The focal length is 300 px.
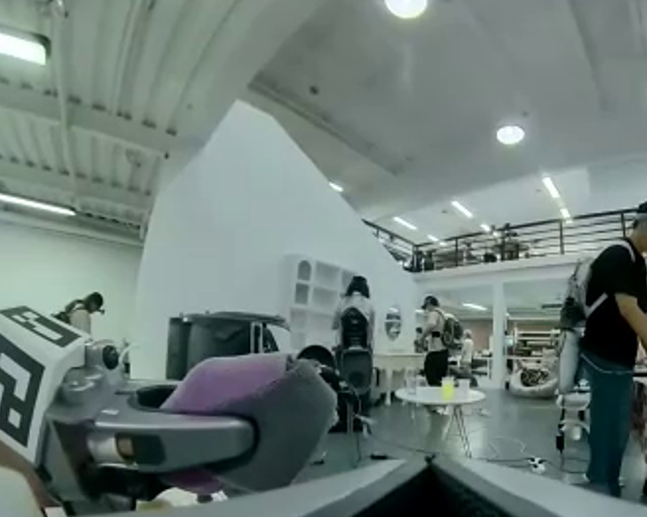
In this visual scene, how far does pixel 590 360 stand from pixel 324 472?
185.9cm

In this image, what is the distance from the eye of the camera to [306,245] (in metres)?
3.976

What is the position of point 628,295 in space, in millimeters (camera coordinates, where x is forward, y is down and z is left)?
(923, 120, -1415)

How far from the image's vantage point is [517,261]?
5.131 m

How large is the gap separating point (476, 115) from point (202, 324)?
6227 mm

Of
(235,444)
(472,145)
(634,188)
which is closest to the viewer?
(235,444)

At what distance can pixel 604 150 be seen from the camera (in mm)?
4126

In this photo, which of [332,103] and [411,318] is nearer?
[411,318]

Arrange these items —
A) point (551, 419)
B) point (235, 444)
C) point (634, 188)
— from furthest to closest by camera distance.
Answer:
point (634, 188) → point (551, 419) → point (235, 444)

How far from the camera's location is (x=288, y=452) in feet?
0.638

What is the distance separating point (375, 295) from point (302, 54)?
15.050ft

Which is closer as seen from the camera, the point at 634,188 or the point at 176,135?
the point at 176,135

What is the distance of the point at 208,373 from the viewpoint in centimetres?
22.0

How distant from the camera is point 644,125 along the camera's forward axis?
3.410 meters

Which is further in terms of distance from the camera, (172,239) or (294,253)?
(294,253)

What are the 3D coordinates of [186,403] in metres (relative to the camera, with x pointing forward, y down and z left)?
(0.201, 0.095, 0.102)

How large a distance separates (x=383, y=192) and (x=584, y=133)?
5768mm

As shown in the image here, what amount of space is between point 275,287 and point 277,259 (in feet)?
1.055

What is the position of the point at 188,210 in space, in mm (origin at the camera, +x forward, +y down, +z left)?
(2821, -443, 1220)

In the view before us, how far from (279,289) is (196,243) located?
107.4cm

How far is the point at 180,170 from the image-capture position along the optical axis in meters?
2.514

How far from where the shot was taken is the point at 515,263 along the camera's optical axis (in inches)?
202.93

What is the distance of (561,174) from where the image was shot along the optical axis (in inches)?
215.96
